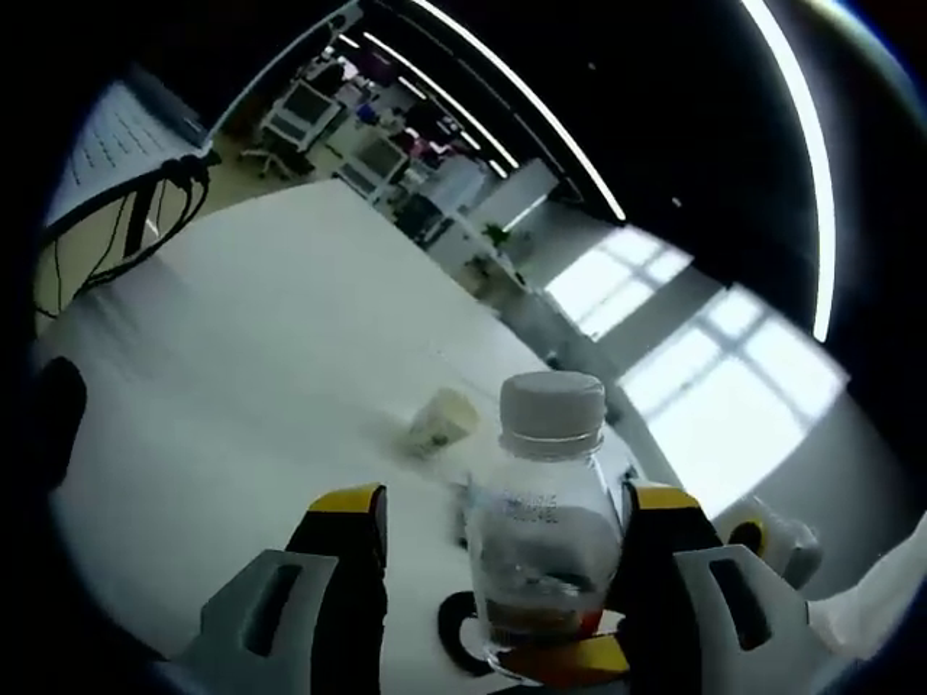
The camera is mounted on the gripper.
Prompt: Could you tell me the width of the paper cup in inches? Return JSON.
Response: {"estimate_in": 2.2}

Prompt: The white cap is how far from the camera in inches? Return JSON.
Response: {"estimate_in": 3.2}

Prompt: What's the span of the paper cup along its longest direction in inches? Return JSON.
Response: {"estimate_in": 3.9}

